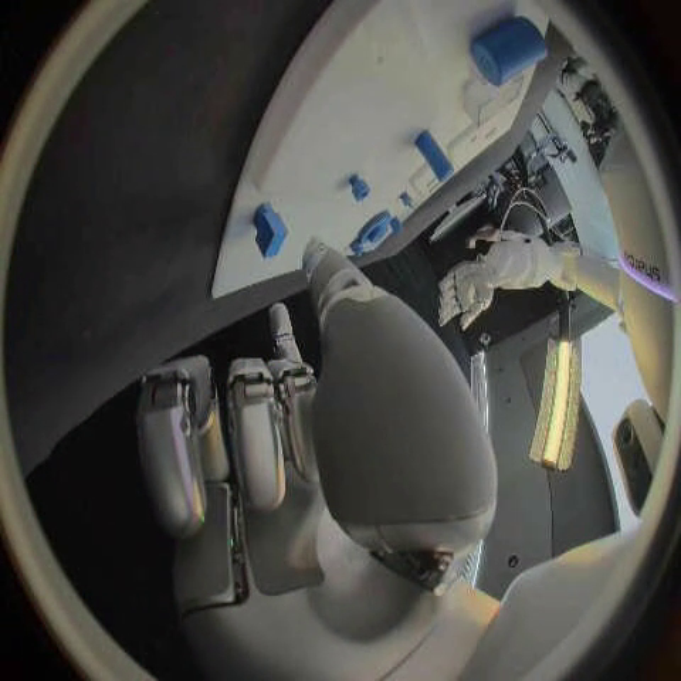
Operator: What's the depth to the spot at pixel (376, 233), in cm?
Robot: 28.2 cm
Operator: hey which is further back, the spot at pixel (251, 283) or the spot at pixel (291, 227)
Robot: The spot at pixel (251, 283)
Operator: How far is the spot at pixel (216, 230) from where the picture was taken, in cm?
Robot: 11.1 cm
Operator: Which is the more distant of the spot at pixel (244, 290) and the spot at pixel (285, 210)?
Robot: The spot at pixel (244, 290)
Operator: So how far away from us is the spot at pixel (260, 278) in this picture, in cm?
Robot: 21.3 cm
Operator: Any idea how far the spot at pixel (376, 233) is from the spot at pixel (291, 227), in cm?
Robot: 16.7 cm
